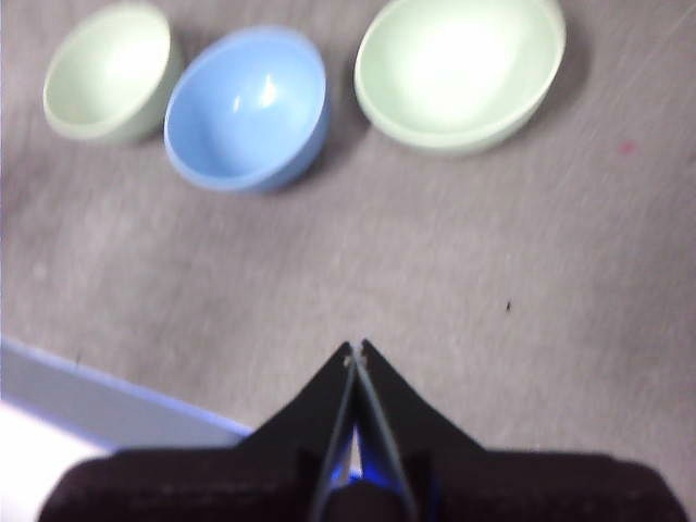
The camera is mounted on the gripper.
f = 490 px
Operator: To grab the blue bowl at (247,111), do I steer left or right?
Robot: Left.
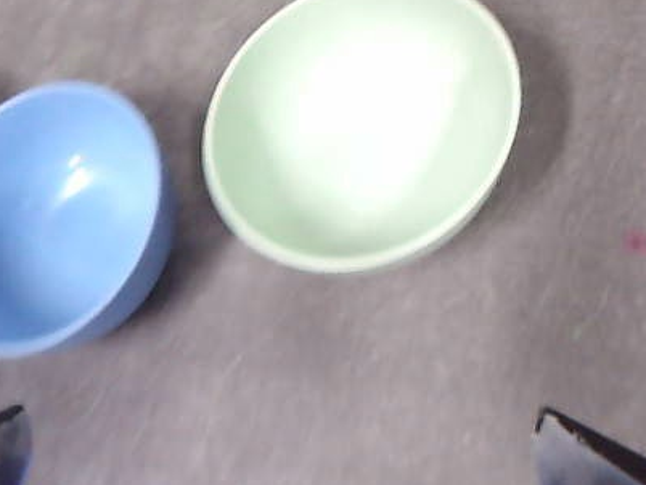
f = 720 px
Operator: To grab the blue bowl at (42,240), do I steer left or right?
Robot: Left.
